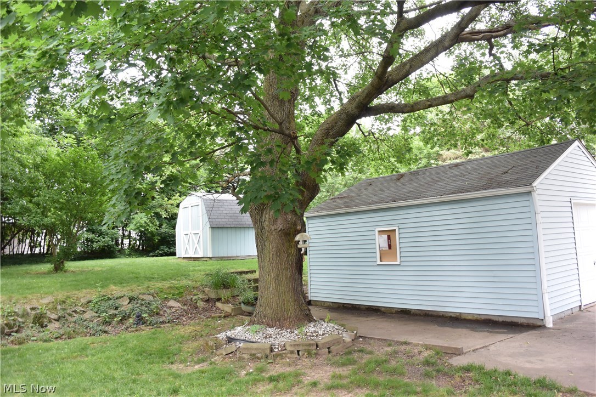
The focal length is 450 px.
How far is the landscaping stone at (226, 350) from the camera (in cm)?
675.0
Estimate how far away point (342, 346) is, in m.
6.64
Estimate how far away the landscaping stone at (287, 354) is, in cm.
647.9
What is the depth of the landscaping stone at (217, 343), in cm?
705.0
